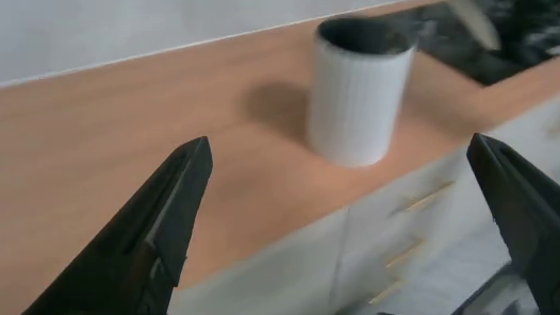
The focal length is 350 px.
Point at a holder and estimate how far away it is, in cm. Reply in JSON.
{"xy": [361, 84], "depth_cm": 46.3}
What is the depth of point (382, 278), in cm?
93.8
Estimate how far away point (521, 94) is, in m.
0.780
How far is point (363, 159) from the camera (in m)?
0.559
